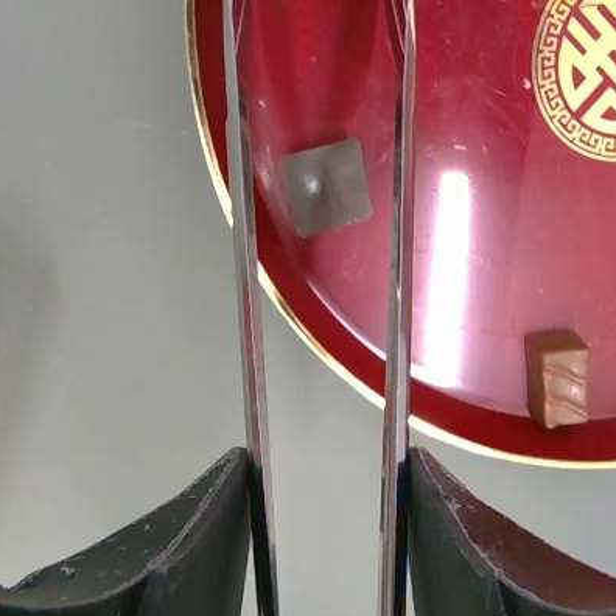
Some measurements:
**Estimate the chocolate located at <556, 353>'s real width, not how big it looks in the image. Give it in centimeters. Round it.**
Around 2 centimeters, I'd say.

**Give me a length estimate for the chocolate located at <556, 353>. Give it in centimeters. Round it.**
That's around 4 centimeters.

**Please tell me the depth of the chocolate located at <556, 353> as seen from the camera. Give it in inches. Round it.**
Maybe 9 inches.

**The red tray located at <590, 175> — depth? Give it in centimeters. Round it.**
Its depth is about 23 centimeters.

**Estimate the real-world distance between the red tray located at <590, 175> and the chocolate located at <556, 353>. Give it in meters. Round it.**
Roughly 0.07 meters in a straight line.

